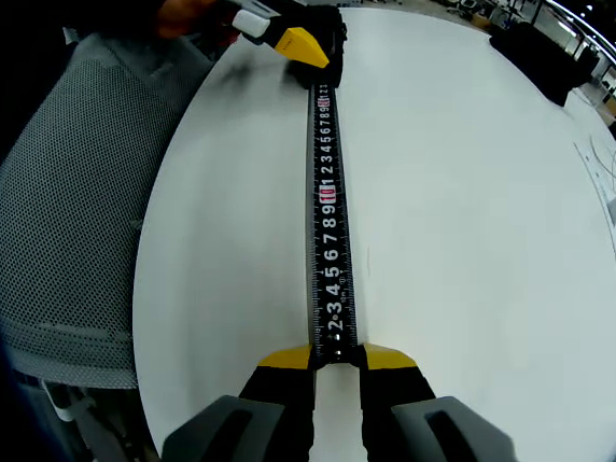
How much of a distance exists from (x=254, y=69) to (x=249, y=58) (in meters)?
0.05

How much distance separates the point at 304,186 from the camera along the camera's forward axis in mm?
162

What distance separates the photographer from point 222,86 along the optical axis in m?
0.24

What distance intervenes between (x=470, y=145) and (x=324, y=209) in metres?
0.15

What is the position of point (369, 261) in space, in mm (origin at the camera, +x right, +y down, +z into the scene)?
(38, 19, 137)

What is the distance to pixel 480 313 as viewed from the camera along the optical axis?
0.368 ft

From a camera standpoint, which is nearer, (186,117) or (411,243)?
(411,243)

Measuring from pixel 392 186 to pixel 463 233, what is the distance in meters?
0.06

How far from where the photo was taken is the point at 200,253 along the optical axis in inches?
6.10

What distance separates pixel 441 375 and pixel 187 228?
0.682 ft

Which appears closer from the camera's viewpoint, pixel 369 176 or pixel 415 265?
pixel 415 265

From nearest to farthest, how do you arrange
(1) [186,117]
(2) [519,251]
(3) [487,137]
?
1. (2) [519,251]
2. (3) [487,137]
3. (1) [186,117]

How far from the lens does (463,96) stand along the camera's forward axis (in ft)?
0.61

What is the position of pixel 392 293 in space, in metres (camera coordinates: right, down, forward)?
(0.051, 0.038, 0.128)

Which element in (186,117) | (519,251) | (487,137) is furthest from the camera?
(186,117)

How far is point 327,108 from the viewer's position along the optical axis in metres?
0.18

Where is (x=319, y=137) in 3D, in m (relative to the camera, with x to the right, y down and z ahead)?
(0.007, -0.071, 0.163)

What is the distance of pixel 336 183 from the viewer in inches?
5.79

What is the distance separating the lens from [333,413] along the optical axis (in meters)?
0.11

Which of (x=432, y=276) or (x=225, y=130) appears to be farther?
(x=225, y=130)

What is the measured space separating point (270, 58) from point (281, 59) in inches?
0.80

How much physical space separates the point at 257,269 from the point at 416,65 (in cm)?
29.9

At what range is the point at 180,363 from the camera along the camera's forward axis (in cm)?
12.8
